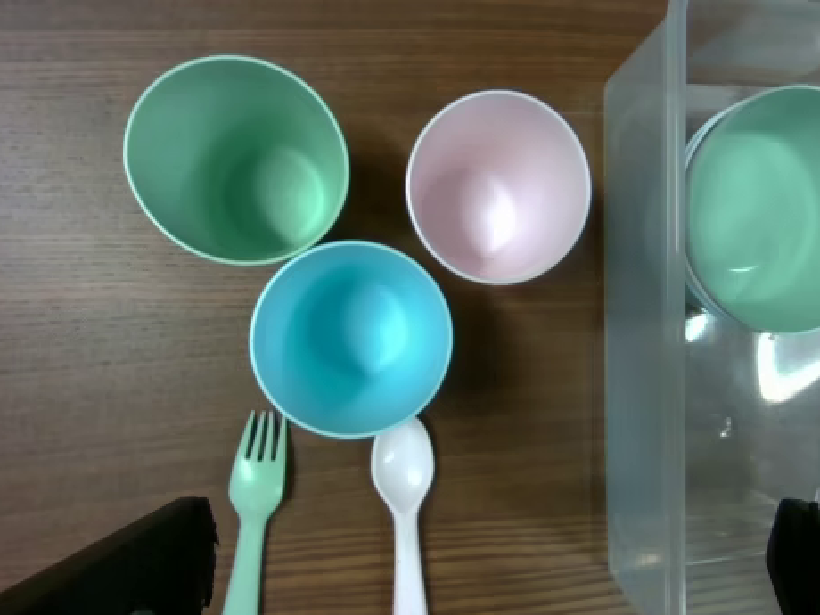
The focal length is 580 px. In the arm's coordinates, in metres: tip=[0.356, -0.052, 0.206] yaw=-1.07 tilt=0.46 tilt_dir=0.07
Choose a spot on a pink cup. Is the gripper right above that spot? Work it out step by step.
Pink cup: at (500, 184)
Where the gripper would land: (421, 393)
Error right in the image: about 0.048 m
Error up in the image: about 0.099 m
Image right, in the arm's axes = (cos(yaw), sin(yaw)) = (cos(-1.07), sin(-1.07)) = (0.480, -0.877)
Image up, in the arm's axes = (-sin(yaw), cos(yaw)) = (0.877, 0.480)
Move = error right * image right + error up * image up = 0.048 * (0.480, -0.877) + 0.099 * (0.877, 0.480) = (0.110, 0.005) m
Goal = tip + move = (0.356, -0.052) + (0.110, 0.005) = (0.466, -0.047) m
Length of the move = sqrt(0.110^2 + 0.005^2) = 0.110 m
Lined up (within 0.02 m)? 0.110 >= 0.02, so no
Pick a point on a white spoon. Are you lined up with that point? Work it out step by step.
White spoon: at (400, 453)
Where the gripper would land: (421, 393)
Error right in the image: about -0.005 m
Error up in the image: about -0.044 m
Image right, in the arm's axes = (cos(yaw), sin(yaw)) = (cos(-1.07), sin(-1.07)) = (0.480, -0.877)
Image up, in the arm's axes = (-sin(yaw), cos(yaw)) = (0.877, 0.480)
Move = error right * image right + error up * image up = -0.005 * (0.480, -0.877) + (-0.044) * (0.877, 0.480) = (-0.041, -0.017) m
Goal = tip + move = (0.356, -0.052) + (-0.041, -0.017) = (0.315, -0.069) m
Length of the move = sqrt((-0.041)^2 + (-0.017)^2) = 0.044 m
Lined up (within 0.02 m)? 0.044 >= 0.02, so no
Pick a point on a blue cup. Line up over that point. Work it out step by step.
Blue cup: at (353, 330)
Where the gripper would land: (421, 393)
Error right in the image: about -0.029 m
Error up in the image: about 0.020 m
Image right, in the arm's axes = (cos(yaw), sin(yaw)) = (cos(-1.07), sin(-1.07)) = (0.480, -0.877)
Image up, in the arm's axes = (-sin(yaw), cos(yaw)) = (0.877, 0.480)
Move = error right * image right + error up * image up = -0.029 * (0.480, -0.877) + 0.020 * (0.877, 0.480) = (0.004, 0.035) m
Goal = tip + move = (0.356, -0.052) + (0.004, 0.035) = (0.360, -0.017) m
Length of the move = sqrt(0.004^2 + 0.035^2) = 0.035 m
Lined up before moving (within 0.02 m)? 0.035 >= 0.02, so no
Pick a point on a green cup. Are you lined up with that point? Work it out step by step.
Green cup: at (788, 246)
Where the gripper would land: (421, 393)
Error right in the image: about 0.214 m
Error up in the image: about 0.071 m
Image right, in the arm's axes = (cos(yaw), sin(yaw)) = (cos(-1.07), sin(-1.07)) = (0.480, -0.877)
Image up, in the arm's axes = (-sin(yaw), cos(yaw)) = (0.877, 0.480)
Move = error right * image right + error up * image up = 0.214 * (0.480, -0.877) + 0.071 * (0.877, 0.480) = (0.165, -0.154) m
Goal = tip + move = (0.356, -0.052) + (0.165, -0.154) = (0.521, -0.206) m
Length of the move = sqrt(0.165^2 + (-0.154)^2) = 0.226 m
Lined up (within 0.02 m)? 0.226 >= 0.02, so no
